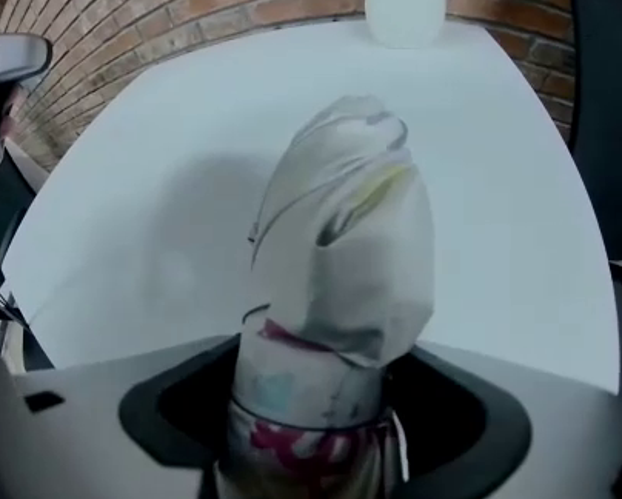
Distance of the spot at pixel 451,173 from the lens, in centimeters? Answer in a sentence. The camera sees the spot at pixel 451,173 at a depth of 13.7 centimeters.
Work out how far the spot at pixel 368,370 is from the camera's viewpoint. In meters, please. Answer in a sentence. Along the camera's viewing axis, the spot at pixel 368,370 is 0.064 meters out.
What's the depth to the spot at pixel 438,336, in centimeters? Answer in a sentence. Along the camera's viewing axis, the spot at pixel 438,336 is 10.3 centimeters out.
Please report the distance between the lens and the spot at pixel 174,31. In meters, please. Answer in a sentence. The spot at pixel 174,31 appears at a camera distance of 0.356 meters.
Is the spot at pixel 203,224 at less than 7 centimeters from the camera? No.
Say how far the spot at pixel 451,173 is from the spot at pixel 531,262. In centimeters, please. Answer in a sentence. The estimated distance from the spot at pixel 531,262 to the spot at pixel 451,173 is 7.6 centimeters.
